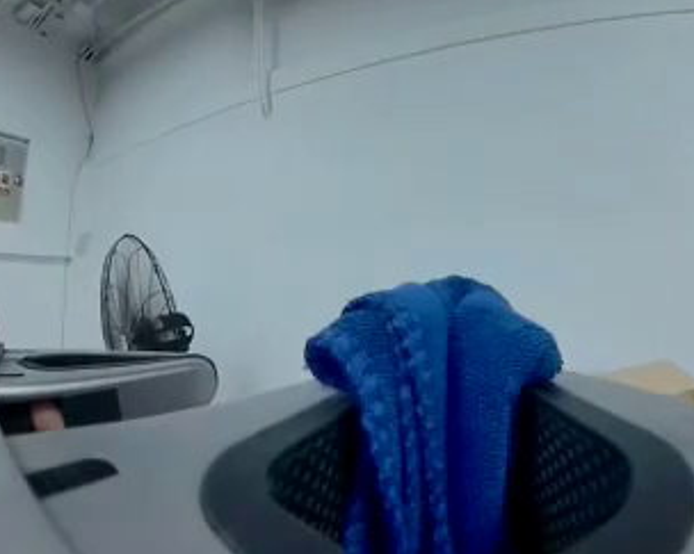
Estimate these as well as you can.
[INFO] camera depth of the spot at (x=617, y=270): 1.03 meters
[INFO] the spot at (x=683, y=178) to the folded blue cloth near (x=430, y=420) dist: 1.51 meters
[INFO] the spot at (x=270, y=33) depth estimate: 1.79 meters
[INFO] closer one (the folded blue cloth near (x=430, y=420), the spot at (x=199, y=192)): The folded blue cloth near (x=430, y=420)
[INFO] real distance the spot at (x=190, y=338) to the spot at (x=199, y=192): 0.88 meters
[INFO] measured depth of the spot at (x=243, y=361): 1.86 meters
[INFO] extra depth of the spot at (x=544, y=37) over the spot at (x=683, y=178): 0.22 meters
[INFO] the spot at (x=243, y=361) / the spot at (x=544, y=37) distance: 2.13 meters
